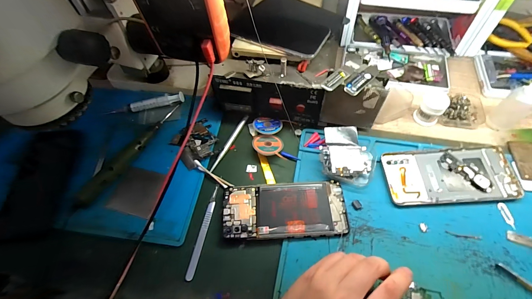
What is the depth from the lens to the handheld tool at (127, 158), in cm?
39.8
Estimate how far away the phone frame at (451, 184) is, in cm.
35.3
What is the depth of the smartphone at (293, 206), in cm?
34.2
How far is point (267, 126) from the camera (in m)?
0.41
